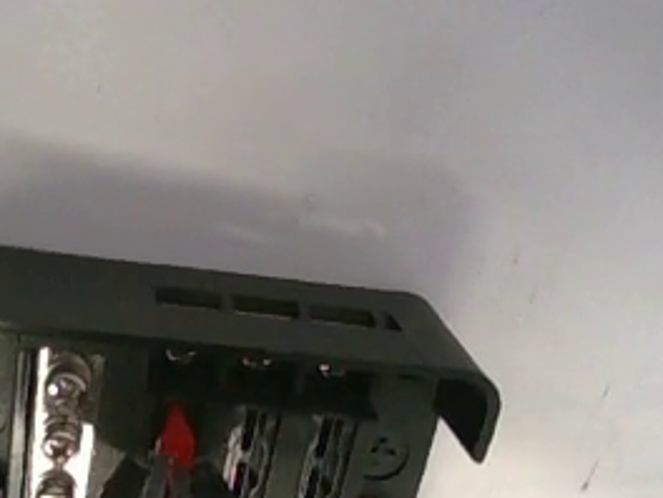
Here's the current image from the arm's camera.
Taking depth into account, the spot at column 26, row 16 and the fuse box at column 204, row 293 are five centimetres apart.
Relative to the camera, the spot at column 21, row 469 sits at a depth of fifteen centimetres.
The vector from the spot at column 297, row 363 to the red fuse at column 179, row 433 has a length of two centimetres.
